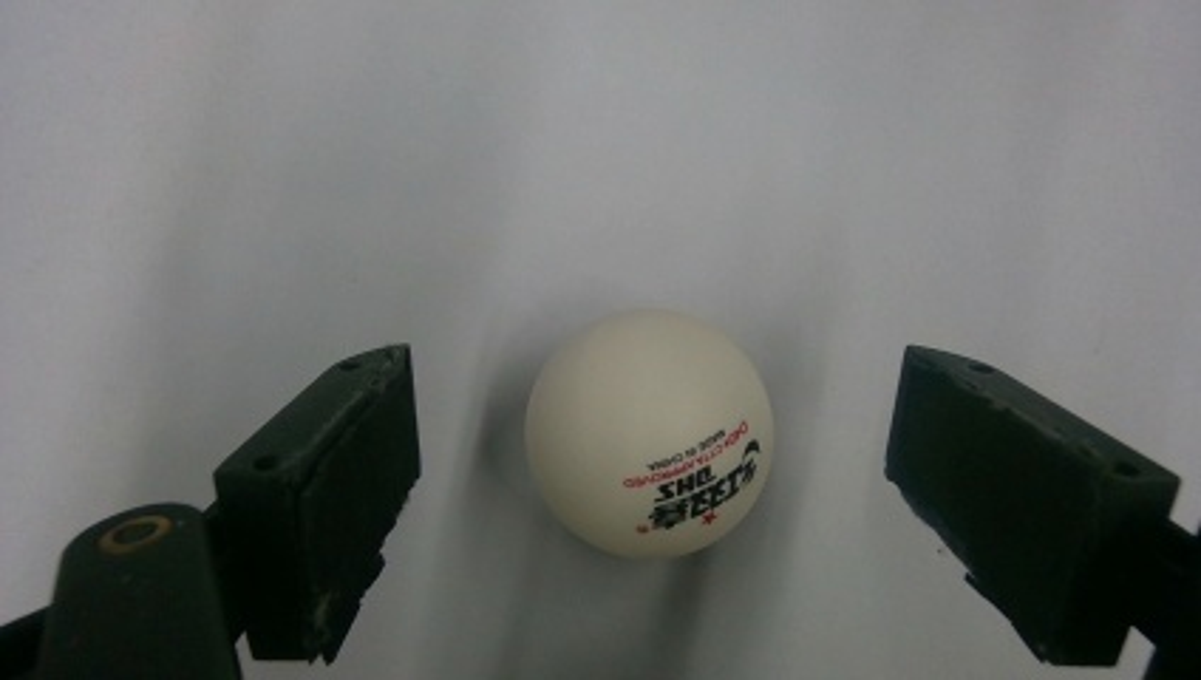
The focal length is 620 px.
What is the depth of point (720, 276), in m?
0.13
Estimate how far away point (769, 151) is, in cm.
13.3
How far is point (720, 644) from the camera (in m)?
0.12
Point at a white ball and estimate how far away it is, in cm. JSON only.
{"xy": [650, 432], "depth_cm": 8.6}
